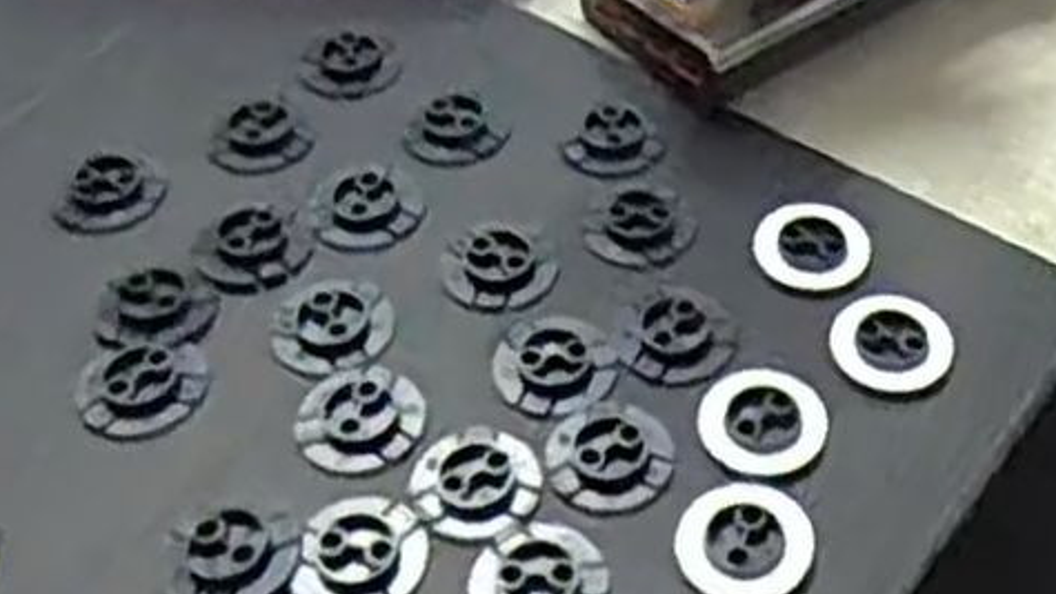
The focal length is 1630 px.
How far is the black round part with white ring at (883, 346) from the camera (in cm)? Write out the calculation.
Endpoints: (828, 346), (955, 346)
Actual size ~ 3.0 cm
Size in pixels = 955 - 828 = 127 px
Depth = focal length * actual size / size in pixels = 1630 * 3.0 / 127 = 38.5 cm
